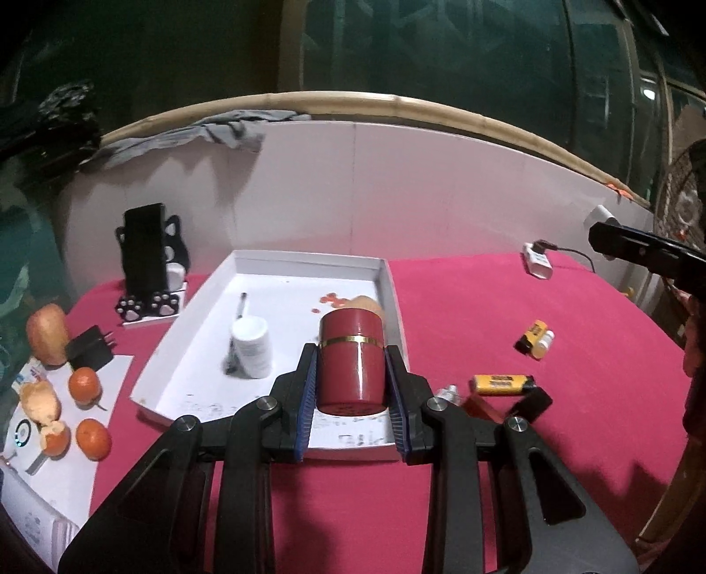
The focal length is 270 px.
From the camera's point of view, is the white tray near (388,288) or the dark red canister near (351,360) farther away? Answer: The white tray is farther.
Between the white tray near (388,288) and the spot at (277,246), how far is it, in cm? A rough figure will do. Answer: About 20 cm apart.
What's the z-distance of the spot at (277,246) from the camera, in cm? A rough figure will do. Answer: 44 cm, roughly.
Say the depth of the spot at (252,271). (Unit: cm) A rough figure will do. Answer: About 43 cm from the camera.
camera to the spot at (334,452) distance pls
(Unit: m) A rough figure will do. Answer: Looks like 0.18 m.
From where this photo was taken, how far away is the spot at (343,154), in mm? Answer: 391 mm.
